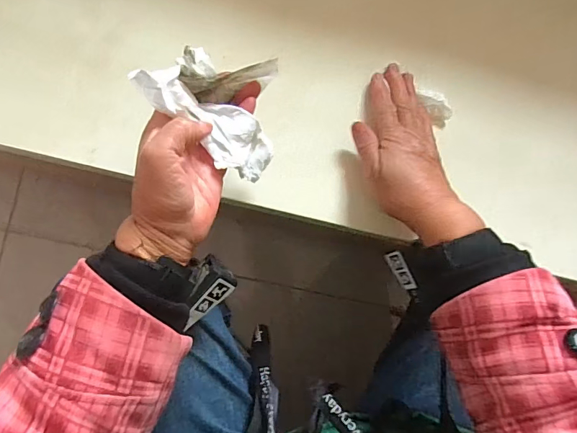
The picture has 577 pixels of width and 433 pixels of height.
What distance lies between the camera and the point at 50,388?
24.8cm

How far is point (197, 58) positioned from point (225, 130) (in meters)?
0.06

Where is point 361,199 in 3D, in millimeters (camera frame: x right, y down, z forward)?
(71, -17, 439)

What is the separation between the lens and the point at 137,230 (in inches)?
11.14

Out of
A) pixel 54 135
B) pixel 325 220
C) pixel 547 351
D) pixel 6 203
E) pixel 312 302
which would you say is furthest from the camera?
pixel 312 302

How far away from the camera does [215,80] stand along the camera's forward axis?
304 millimetres

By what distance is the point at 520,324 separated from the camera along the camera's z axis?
320 millimetres

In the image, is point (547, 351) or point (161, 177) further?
point (547, 351)

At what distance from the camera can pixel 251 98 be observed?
328mm

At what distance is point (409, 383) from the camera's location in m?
0.48

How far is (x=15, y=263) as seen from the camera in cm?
59.1

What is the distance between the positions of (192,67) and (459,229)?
24.5 centimetres

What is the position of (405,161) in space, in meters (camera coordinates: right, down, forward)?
(0.102, -0.050, 0.395)

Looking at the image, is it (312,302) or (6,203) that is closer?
(6,203)

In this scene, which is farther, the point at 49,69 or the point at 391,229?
the point at 391,229

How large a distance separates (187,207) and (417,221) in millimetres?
201

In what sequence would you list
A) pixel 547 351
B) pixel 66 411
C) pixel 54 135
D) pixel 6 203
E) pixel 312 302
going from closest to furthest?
1. pixel 66 411
2. pixel 547 351
3. pixel 54 135
4. pixel 6 203
5. pixel 312 302

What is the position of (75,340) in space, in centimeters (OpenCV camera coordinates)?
(-13.9, 8.1, 25.9)

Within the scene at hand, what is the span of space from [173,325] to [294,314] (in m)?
0.46

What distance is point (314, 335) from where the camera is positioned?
2.403 ft

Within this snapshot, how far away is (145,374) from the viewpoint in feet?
0.90

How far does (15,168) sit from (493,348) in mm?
627

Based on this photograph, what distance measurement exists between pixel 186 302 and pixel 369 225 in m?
0.21
